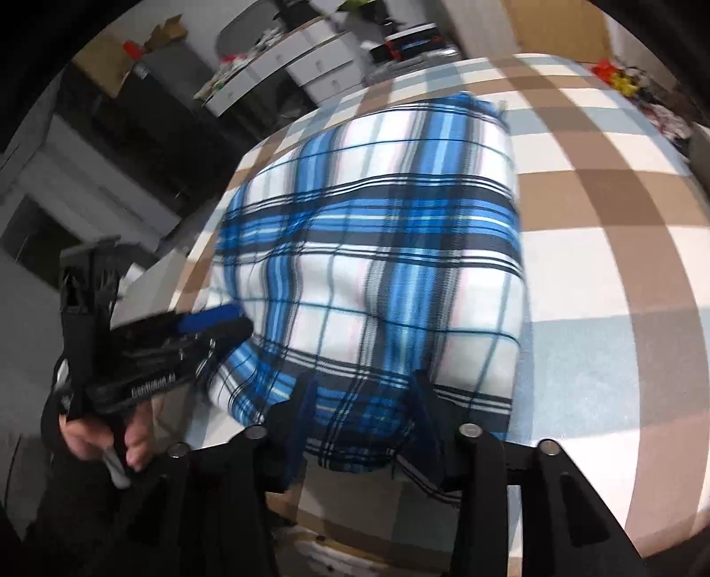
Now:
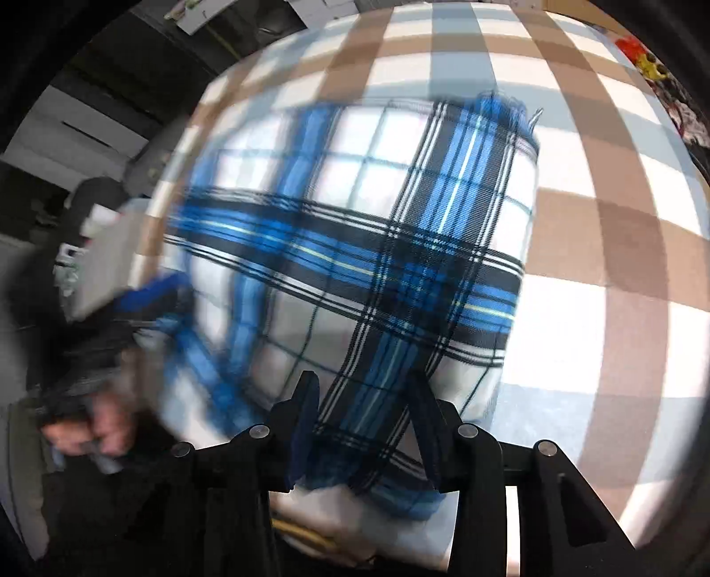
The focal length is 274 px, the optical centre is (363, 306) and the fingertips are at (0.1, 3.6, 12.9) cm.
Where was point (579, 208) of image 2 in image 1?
[560, 179]
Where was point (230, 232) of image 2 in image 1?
[261, 235]
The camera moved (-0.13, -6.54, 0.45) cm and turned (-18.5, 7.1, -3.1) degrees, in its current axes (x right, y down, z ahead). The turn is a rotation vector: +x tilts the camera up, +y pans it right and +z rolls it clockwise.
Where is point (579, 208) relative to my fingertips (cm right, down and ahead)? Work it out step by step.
In image 1: (560, 179)
Lens distortion: too large to triangulate
Estimated depth ≈ 11.5 cm
Right of the camera ≈ 12.7 cm
Down from the camera ≈ -5.8 cm
Offset = (right, down, depth) - fingertips = (12.7, -5.8, 11.5) - (0.1, 3.6, 12.9) = (12.6, -9.4, -1.4) cm
Between the fingers? no
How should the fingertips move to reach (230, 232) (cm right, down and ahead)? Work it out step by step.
In image 1: (261, 235)
Lens distortion: significant, but it mostly cancels in the depth
With the camera's turn undone = (261, 235) rotated by (18.5, -7.1, 3.1) degrees = (207, 111)
Shift in y = 111 - 232 = -121 px
Pixels from centre = 111 - 306 = -195 px
Depth = (focal length * move down - pixels from centre * move ahead) / shift = (274 * (-6.54) - (-195) * 0.45) / (-121) = (-1791.96 - (-87.75)) / (-121) = -1704.21 / (-121) = 14.1 cm
Right of the camera ≈ -7.7 cm
Down from the camera ≈ -4.2 cm
Offset = (right, down, depth) - fingertips = (-7.7, -4.2, 14.1) - (0.1, 3.6, 12.9) = (-7.8, -7.8, 1.2) cm
Between the fingers? no
